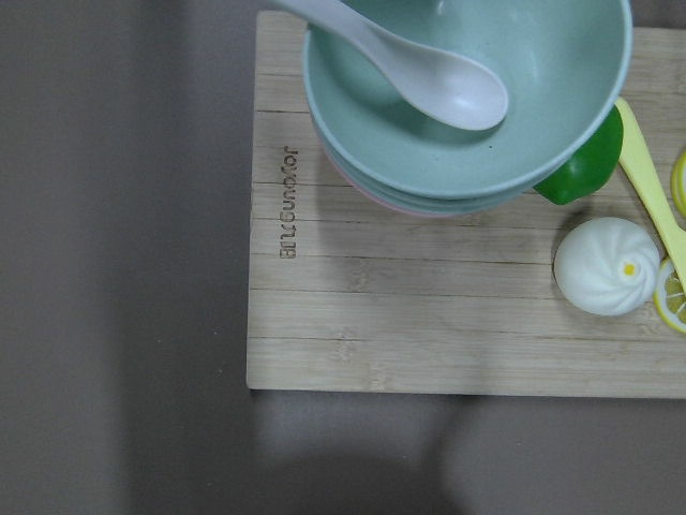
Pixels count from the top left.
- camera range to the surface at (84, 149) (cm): 32.5
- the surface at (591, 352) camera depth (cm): 32.4
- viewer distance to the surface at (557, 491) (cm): 33.4
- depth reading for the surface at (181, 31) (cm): 32.3
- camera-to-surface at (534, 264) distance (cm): 32.3
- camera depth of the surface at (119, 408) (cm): 32.9
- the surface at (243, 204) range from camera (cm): 32.6
